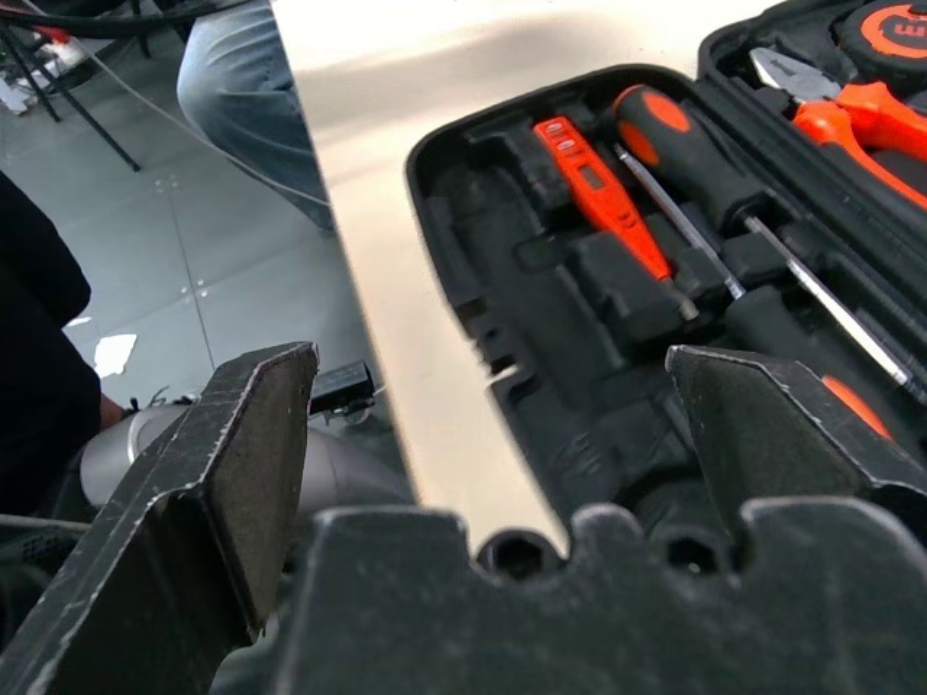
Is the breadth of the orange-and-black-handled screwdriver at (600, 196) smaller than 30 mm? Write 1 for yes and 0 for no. 1
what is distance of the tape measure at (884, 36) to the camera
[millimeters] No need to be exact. 254
